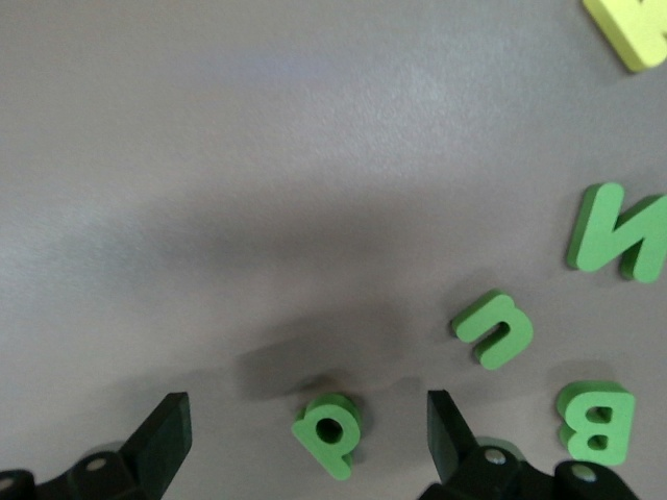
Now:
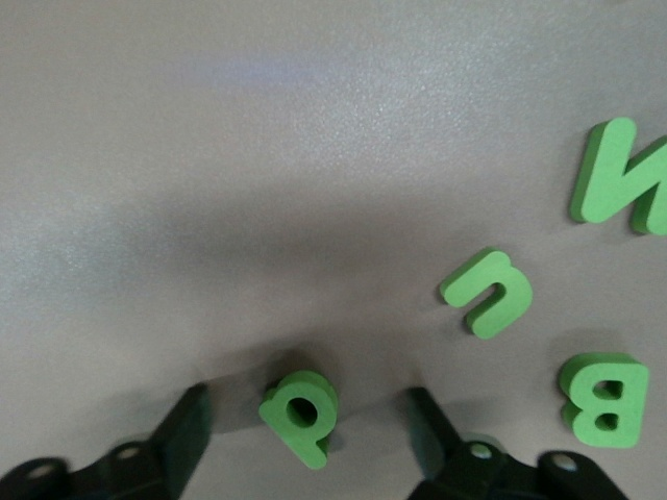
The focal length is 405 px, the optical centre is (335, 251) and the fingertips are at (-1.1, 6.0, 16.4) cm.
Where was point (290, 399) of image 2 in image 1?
[319, 419]
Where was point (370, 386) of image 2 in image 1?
[389, 407]
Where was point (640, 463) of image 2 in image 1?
[630, 477]
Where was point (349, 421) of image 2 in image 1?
[370, 437]
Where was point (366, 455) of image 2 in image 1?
[385, 468]
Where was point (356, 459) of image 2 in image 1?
[377, 471]
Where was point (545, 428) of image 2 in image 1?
[544, 446]
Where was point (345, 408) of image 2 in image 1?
[367, 426]
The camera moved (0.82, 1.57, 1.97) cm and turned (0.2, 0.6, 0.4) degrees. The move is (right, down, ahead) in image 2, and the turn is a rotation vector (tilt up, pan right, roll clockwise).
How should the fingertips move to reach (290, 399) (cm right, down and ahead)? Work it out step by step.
Same point in image 1: (319, 419)
Lens distortion: small
Corrected for the turn = (319, 419) rotated by (-0.2, -0.6, -0.4) degrees = (316, 421)
Parallax in x = 316 - 290 = 26 px
Pixels from centre = 316 - 335 = -19 px
Depth = (focal length * move right - pixels from centre * move ahead) / parallax = (405 * 0.82 - (-19) * 1.97) / 26 = (332.1 - (-37.43)) / 26 = 369.53 / 26 = 14.2 cm
Right of the camera = (x - centre x) * depth / focal length = (290 - 335) * 14.2 / 405 = -1.6 cm
Down from the camera = (y - centre y) * depth / focal length = (399 - 251) * 14.2 / 405 = 5.2 cm
From the fingertips = (right, down, depth) - fingertips = (-1.6, 5.2, 14.2) - (-1.1, 6.0, 16.4) = (-0.5, -0.8, -2.2) cm
If I closed now, would that point be between the fingertips? maybe
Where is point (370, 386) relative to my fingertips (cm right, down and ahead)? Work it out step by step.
Same point in image 1: (389, 407)
Lens distortion: small
Corrected for the turn = (389, 407) rotated by (-0.2, -0.6, -0.4) degrees = (386, 408)
Parallax in y = 408 - 386 = 22 px
Pixels from centre = 408 - 251 = 157 px
Depth = (focal length * move down - pixels from centre * move ahead) / parallax = (405 * 1.57 - 157 * 1.97) / 22 = (635.85 - 309.29) / 22 = 326.56 / 22 = 14.8 cm
Right of the camera = (x - centre x) * depth / focal length = (370 - 335) * 14.8 / 405 = 1.3 cm
Down from the camera = (y - centre y) * depth / focal length = (386 - 251) * 14.8 / 405 = 4.9 cm
From the fingertips = (right, down, depth) - fingertips = (1.3, 4.9, 14.8) - (-1.1, 6.0, 16.4) = (2.4, -1.1, -1.6) cm
If I closed now, would that point be between the fingertips? maybe
